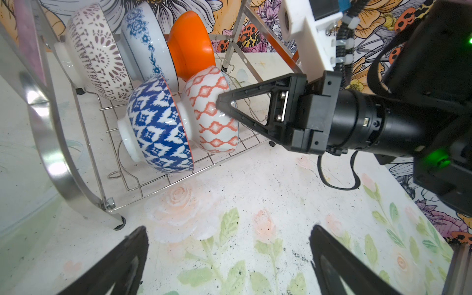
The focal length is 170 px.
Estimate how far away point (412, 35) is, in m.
0.14
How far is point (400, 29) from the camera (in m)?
0.46
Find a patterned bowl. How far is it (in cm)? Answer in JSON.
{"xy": [89, 55], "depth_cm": 18.2}
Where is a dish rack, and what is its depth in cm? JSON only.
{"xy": [36, 85], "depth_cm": 11.5}
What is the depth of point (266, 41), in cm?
57.5
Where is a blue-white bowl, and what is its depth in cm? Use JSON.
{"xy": [148, 58], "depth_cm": 21.3}
